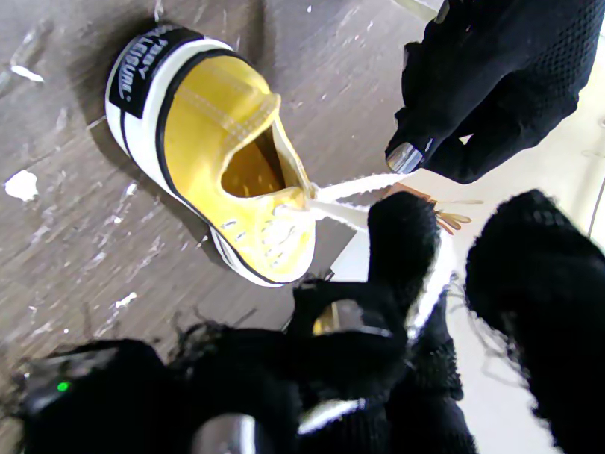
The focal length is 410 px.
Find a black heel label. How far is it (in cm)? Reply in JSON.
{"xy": [152, 47], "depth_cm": 16.7}
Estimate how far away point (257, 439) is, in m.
0.062
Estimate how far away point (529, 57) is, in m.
0.175
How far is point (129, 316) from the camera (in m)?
0.273
